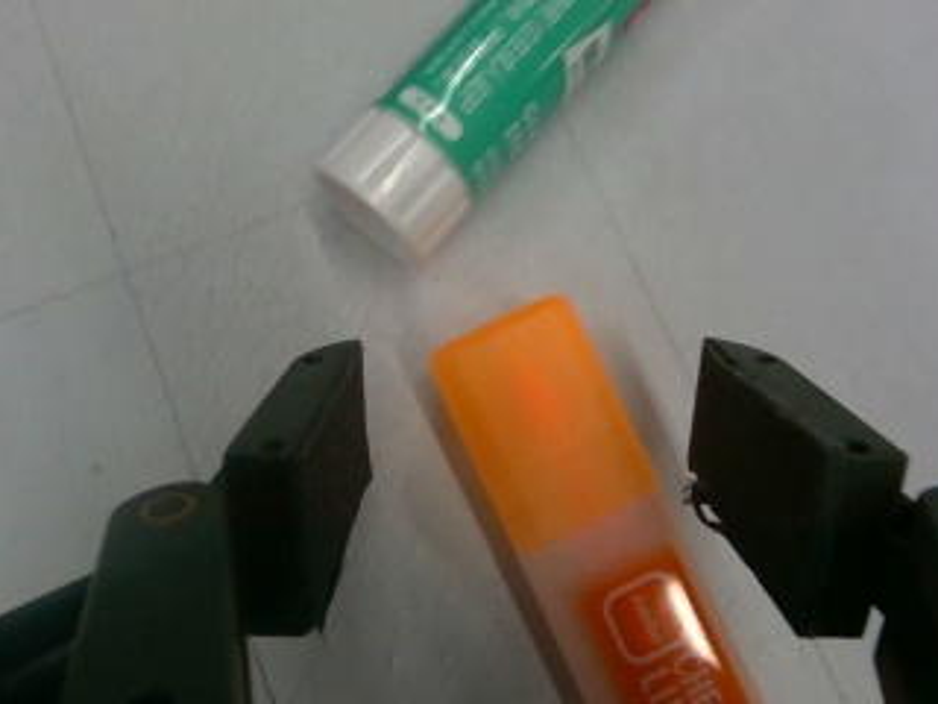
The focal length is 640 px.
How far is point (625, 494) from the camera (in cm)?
10.2
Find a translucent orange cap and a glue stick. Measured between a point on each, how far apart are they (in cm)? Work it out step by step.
Translucent orange cap: pixel (558, 459), depth ≈ 10.2 cm
Glue stick: pixel (455, 121), depth ≈ 10.4 cm
Gap across the image ≈ 5.7 cm
Depth gap = 10.4 - 10.2 = 0.2 cm
Total distance = sqrt(gap across the image^2 + depth gap^2) = sqrt(5.7^2 + 0.2^2) = 5.7 cm
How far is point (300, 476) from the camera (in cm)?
6.6
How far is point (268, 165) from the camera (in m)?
0.129
